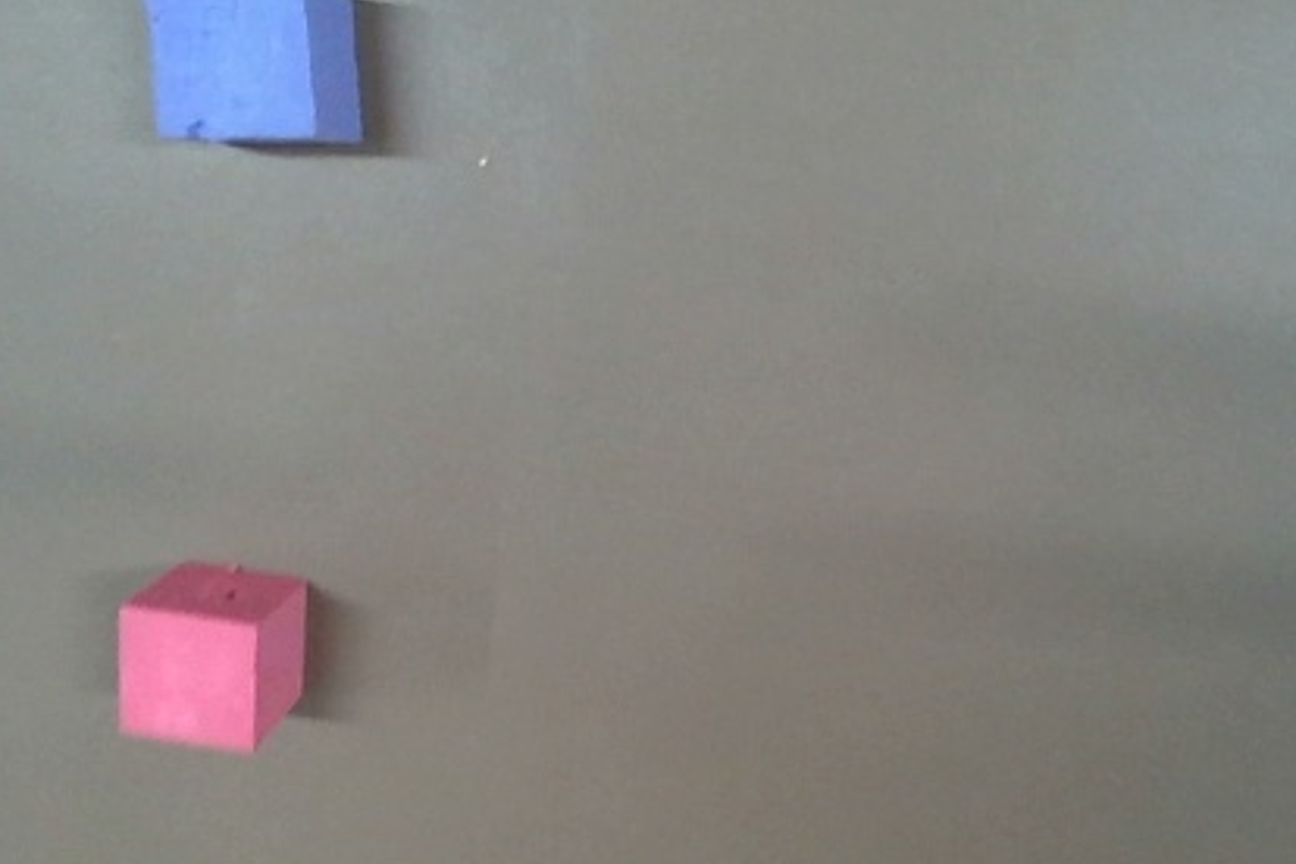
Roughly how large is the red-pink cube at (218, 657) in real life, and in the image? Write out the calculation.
Real size ≈ 7.6 cm
Endpoints: (120, 657), (302, 657)
Size in the image = 302 − 120 = 182 px
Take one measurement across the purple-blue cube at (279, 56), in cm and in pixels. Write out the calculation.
Real size ≈ 7.4 cm
Endpoints: (154, 56), (355, 56)
Size in the image = 355 − 154 = 201 px
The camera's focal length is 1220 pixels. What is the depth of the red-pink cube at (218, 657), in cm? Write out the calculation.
Depth = focal length × real size ÷ size in the image = 1220 × 7.6 ÷ 182 = 50.9 cm
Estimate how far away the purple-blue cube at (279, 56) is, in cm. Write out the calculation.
Depth = focal length × real size ÷ size in the image = 1220 × 7.4 ÷ 201 = 44.9 cm
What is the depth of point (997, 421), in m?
0.52
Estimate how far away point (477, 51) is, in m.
0.50
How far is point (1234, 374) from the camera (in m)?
0.51
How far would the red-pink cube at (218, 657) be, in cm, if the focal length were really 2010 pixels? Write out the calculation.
Depth = focal length × real size ÷ size in the image = 2010 × 7.6 ÷ 182 = 83.9 cm
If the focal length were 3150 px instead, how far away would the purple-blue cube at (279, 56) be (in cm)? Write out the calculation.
Depth = focal length × real size ÷ size in the image = 3150 × 7.4 ÷ 201 = 116.0 cm
